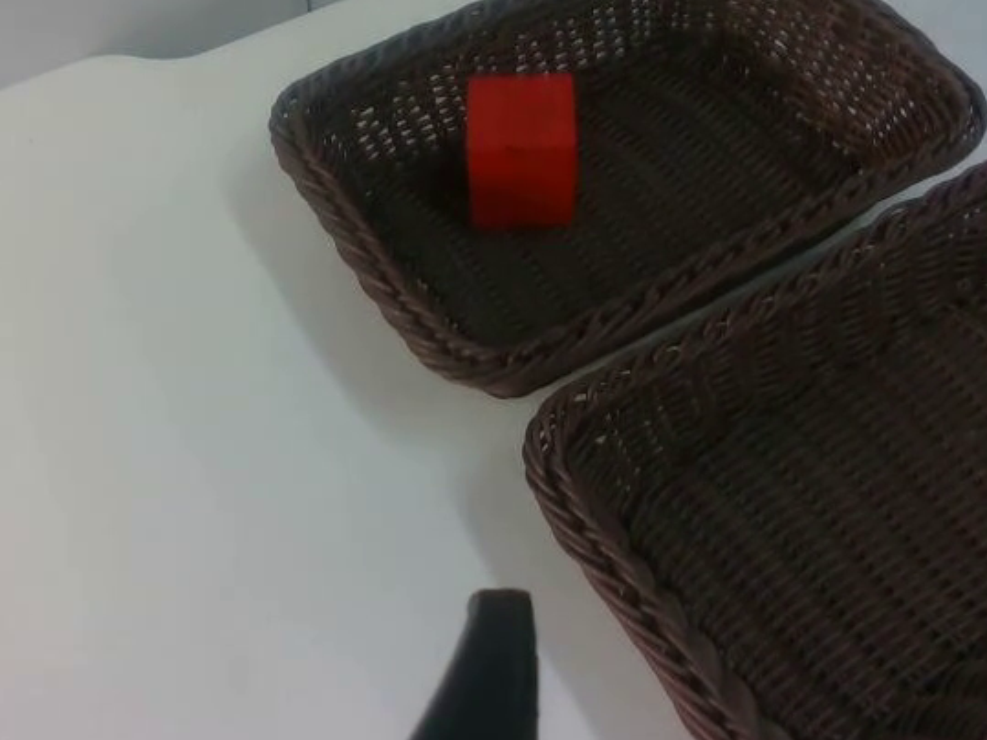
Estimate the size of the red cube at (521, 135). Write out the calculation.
Real size ≈ 6.8 cm
Edges: (520, 76), (524, 226)
Apparent size = √((524 − 520)² + (226 − 76)²) = 150 px
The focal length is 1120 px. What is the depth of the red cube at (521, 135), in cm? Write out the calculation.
Distance = focal length × real size ÷ apparent size = 1120 × 6.8 ÷ 150 = 50.8 cm
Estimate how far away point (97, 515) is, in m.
0.477
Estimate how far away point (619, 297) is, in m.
0.447
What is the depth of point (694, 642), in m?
0.386
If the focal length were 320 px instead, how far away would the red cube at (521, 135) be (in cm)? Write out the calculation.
Distance = focal length × real size ÷ apparent size = 320 × 6.8 ÷ 150 = 14.5 cm
